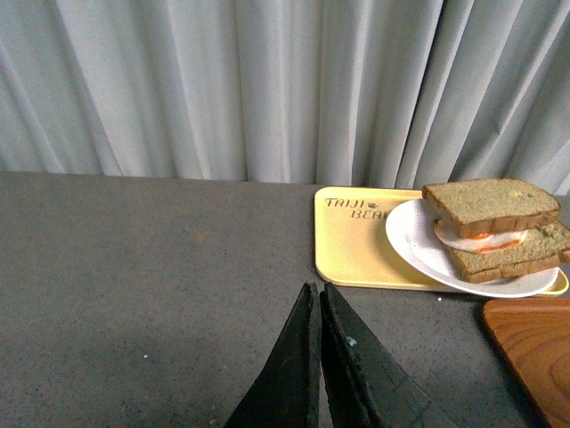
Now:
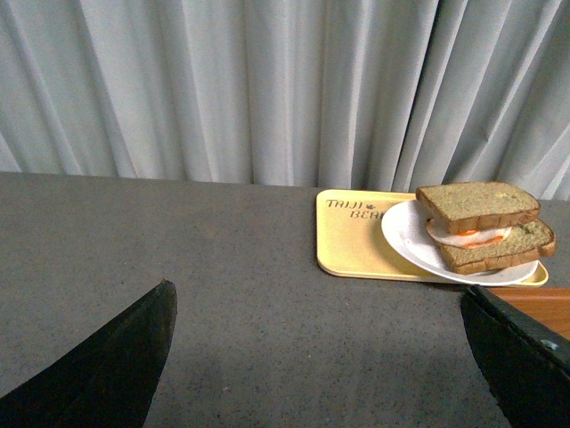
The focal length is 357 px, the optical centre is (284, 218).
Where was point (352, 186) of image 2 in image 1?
[353, 182]
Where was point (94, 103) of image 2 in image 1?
[74, 97]
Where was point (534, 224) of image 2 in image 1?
[553, 226]
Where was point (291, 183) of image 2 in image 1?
[288, 179]
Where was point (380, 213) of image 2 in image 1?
[384, 213]
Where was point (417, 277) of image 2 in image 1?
[425, 287]
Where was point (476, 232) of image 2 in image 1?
[490, 235]
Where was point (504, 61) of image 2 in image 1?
[519, 45]
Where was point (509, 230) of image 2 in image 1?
[526, 233]
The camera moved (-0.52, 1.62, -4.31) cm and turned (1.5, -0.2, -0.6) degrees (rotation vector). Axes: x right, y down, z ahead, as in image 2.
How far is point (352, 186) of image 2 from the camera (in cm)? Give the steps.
In image 1: (353, 182)
Lens distortion: small
Without the rotation = (353, 182) rotated by (-1.5, 0.2, 0.6) degrees = (354, 192)
Shift in y = 192 - 186 = 6 px, too small to triangulate
Depth by eye ≈ 71.6 cm
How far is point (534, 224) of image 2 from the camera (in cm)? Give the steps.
In image 1: (553, 226)
Lens distortion: small
Without the rotation = (553, 226) rotated by (-1.5, 0.2, 0.6) degrees = (555, 238)
Shift in x = 555 - 534 = 21 px
Pixels from centre = 555 - 284 = 271 px
Depth = (focal length × move right - pixels from centre × move ahead) / shift = (357 × (-0.52) - 271 × (-4.31)) / 21 = (-185.64 - (-1168.01)) / 21 = 982.37 / 21 = 46.8 cm
